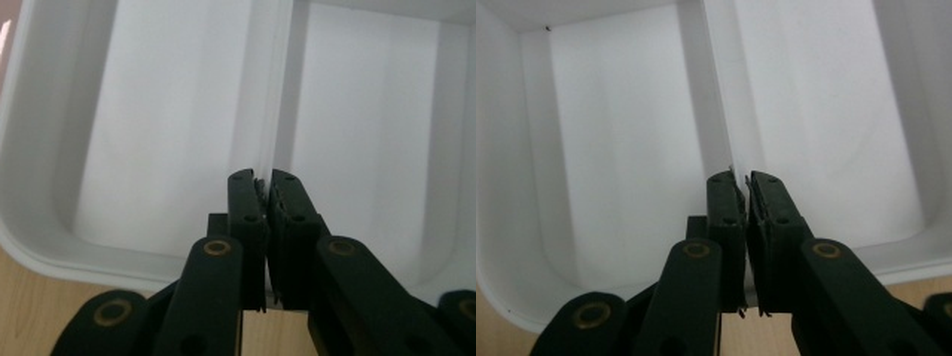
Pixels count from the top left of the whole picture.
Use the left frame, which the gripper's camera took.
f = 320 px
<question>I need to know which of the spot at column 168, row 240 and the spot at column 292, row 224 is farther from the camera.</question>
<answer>the spot at column 168, row 240</answer>
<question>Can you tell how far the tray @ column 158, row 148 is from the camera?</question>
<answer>175 mm</answer>
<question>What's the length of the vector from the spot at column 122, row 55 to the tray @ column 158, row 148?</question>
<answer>59 mm</answer>
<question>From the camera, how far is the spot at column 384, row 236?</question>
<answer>179 mm</answer>
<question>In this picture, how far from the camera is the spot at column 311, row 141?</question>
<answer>183 mm</answer>
